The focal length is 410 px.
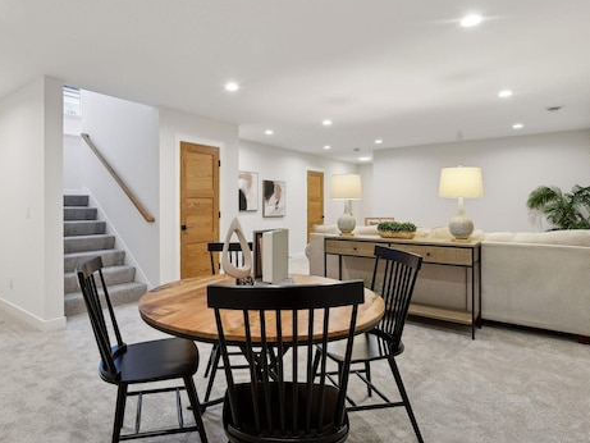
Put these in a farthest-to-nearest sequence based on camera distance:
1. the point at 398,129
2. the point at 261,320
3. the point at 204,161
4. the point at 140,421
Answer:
the point at 398,129 → the point at 204,161 → the point at 140,421 → the point at 261,320

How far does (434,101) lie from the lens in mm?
5013

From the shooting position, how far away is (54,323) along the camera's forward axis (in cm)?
367

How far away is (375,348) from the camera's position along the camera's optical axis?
206 centimetres

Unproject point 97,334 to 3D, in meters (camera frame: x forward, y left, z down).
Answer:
(1.64, 0.82, 0.47)

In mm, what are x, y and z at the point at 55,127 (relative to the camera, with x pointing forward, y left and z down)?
(3645, 2245, -882)

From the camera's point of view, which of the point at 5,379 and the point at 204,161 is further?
the point at 204,161

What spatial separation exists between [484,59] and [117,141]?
443 centimetres

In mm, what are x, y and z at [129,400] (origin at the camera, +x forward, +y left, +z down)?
(2374, 984, 1058)

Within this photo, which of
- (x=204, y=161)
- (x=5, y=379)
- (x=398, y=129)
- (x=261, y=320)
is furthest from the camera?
(x=398, y=129)

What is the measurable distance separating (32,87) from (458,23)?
377cm

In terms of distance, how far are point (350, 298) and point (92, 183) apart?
5.61 m

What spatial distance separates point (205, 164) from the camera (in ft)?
17.7

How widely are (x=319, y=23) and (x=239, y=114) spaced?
9.02ft

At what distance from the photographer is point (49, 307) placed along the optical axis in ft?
12.0

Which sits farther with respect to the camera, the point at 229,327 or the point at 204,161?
the point at 204,161

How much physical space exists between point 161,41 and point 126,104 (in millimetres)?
2595

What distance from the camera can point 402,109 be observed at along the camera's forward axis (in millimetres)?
5369

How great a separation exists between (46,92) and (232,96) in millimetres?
1859

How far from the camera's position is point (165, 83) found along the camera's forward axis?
3993 millimetres

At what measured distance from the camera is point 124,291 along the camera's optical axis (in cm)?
465

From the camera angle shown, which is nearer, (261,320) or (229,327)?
(261,320)

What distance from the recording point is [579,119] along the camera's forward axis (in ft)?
20.6
